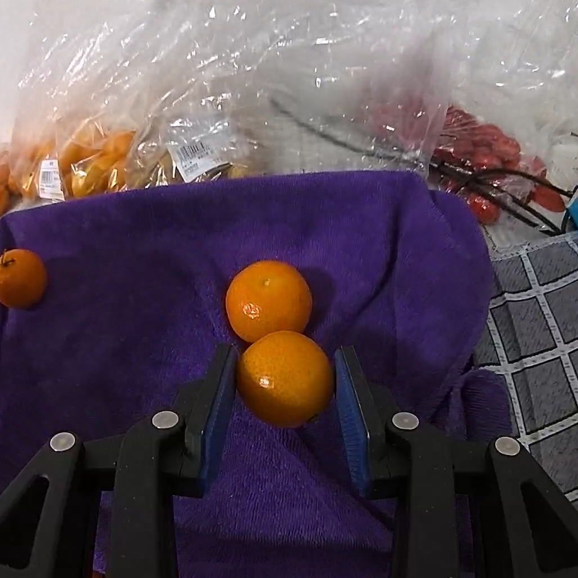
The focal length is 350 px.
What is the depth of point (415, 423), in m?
0.075
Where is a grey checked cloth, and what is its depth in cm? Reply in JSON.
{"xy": [560, 299], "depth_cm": 15.3}
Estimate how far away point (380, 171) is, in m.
0.188
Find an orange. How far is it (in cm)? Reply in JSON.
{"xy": [267, 297], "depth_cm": 15.1}
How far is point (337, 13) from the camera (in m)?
0.144
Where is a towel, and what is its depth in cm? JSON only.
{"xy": [127, 322], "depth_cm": 18.3}
